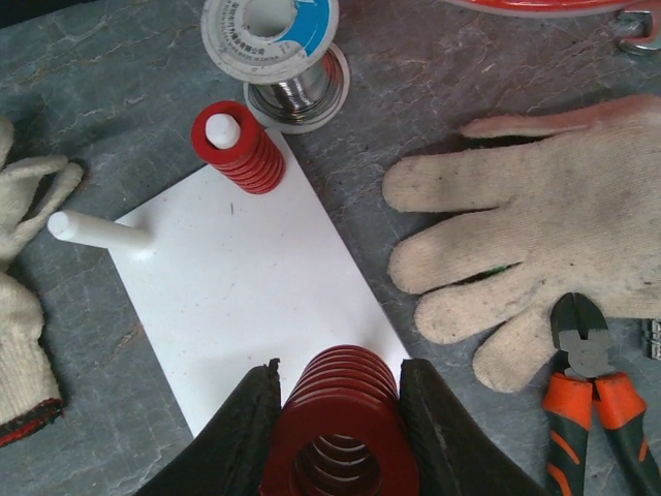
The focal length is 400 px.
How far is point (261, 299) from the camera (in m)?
0.213
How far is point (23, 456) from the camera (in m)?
0.234
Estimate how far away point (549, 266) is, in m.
0.187
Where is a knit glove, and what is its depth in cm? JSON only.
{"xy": [568, 202], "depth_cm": 18.4}
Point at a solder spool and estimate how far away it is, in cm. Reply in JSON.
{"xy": [274, 45], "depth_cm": 18.0}
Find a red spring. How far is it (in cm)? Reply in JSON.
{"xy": [253, 162], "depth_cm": 18.0}
